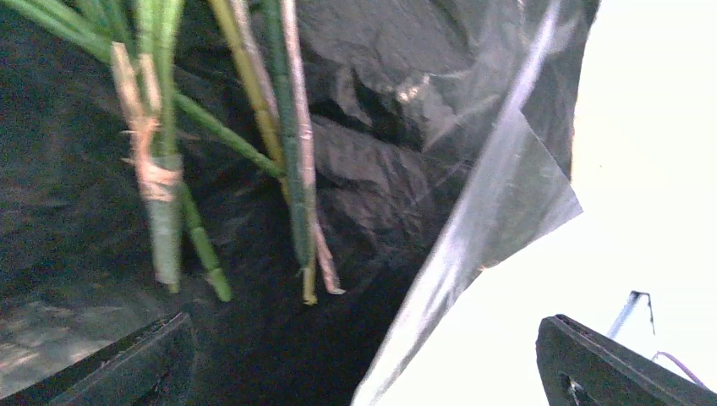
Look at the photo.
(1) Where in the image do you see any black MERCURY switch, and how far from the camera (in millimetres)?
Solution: Not found.
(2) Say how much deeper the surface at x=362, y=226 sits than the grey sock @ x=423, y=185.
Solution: Can't see any grey sock.
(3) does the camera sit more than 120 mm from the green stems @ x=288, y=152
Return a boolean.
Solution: True
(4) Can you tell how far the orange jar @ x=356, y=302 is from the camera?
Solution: Orange jar not visible.
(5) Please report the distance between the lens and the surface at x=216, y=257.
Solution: 150 mm.
